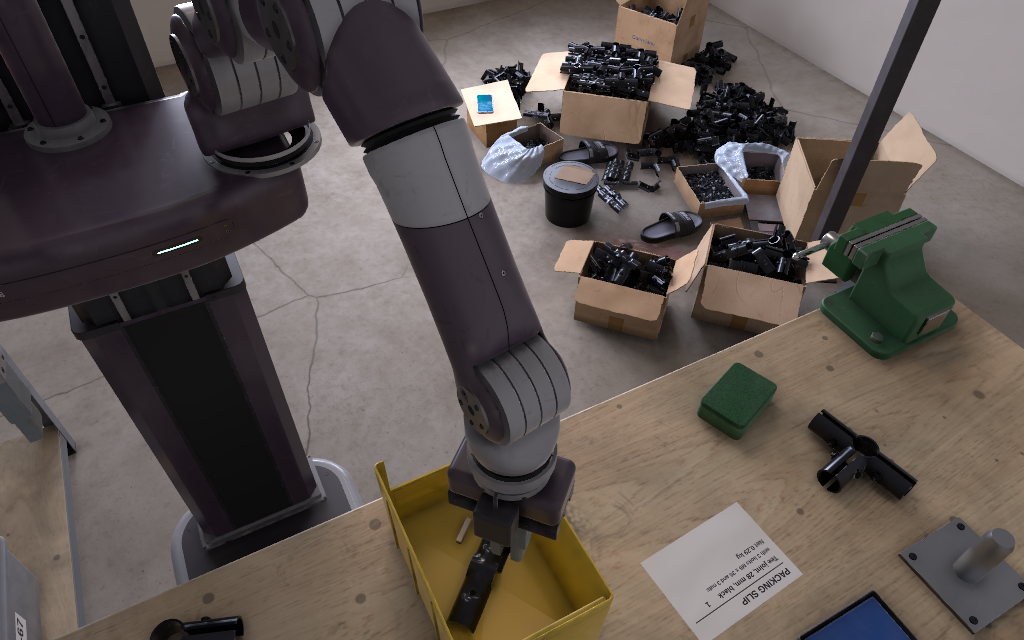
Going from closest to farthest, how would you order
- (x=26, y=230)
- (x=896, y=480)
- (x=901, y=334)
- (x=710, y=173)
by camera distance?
(x=26, y=230) → (x=896, y=480) → (x=901, y=334) → (x=710, y=173)

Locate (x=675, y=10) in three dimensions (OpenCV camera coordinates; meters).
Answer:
(0.823, -1.558, 3.558)

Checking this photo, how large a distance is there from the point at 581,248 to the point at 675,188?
76.1cm

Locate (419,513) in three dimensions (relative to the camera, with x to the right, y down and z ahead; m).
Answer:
(-0.109, 0.228, 0.833)

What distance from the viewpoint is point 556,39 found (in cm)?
371.8

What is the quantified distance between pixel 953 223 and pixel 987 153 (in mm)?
509

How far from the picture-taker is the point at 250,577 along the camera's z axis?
0.781 meters

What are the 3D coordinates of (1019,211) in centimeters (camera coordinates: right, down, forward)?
(196.7, -42.0, 274.0)

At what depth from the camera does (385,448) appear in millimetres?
1957

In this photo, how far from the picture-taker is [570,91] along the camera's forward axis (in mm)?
2941

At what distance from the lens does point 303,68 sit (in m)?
0.439

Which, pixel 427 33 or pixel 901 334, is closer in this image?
pixel 901 334

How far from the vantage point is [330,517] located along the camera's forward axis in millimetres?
1544

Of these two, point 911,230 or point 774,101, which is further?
point 774,101

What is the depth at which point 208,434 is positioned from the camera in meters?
1.278

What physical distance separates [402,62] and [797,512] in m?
0.702

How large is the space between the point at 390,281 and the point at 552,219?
2.138ft

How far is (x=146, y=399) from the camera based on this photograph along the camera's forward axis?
3.803ft

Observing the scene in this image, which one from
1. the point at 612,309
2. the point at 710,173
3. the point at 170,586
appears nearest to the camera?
the point at 170,586

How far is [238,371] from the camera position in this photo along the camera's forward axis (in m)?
1.213

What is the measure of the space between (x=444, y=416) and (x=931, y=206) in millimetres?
2093

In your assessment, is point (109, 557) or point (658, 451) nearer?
point (658, 451)

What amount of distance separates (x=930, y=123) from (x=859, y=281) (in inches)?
101.88
